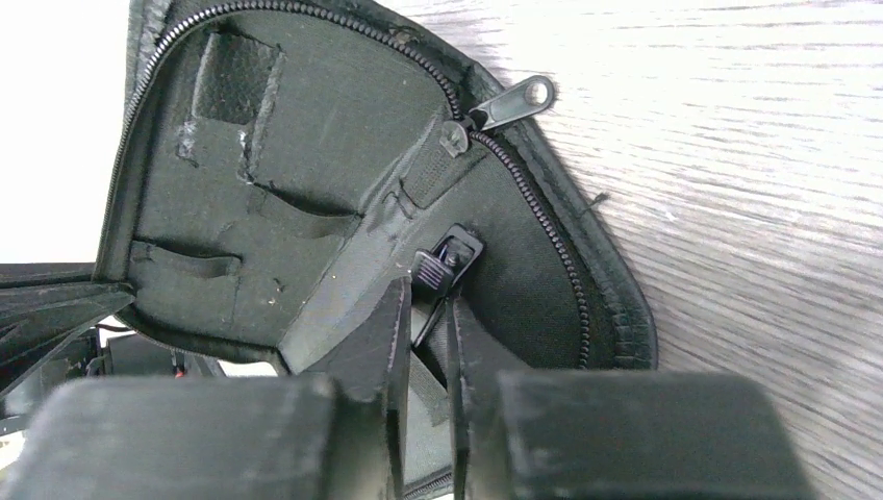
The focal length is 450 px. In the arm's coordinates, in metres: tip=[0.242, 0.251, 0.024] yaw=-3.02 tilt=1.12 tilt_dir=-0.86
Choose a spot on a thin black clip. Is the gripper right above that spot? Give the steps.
Thin black clip: at (449, 254)
Where the gripper would land: (436, 302)
Error right in the image ~ 0.004 m
Error up in the image ~ 0.017 m
Image right, in the arm's axes = (cos(yaw), sin(yaw)) = (cos(-3.02), sin(-3.02)) = (-0.993, -0.121)
Image up, in the arm's axes = (-sin(yaw), cos(yaw)) = (0.121, -0.993)
Move = error right * image right + error up * image up = 0.004 * (-0.993, -0.121) + 0.017 * (0.121, -0.993) = (-0.002, -0.017) m
Target = tip + move = (0.242, 0.251) + (-0.002, -0.017) = (0.240, 0.234) m
Distance to move = sqrt((-0.002)**2 + (-0.017)**2) = 0.017 m
Lined up (within 0.02 m)? 0.017 < 0.02, so yes
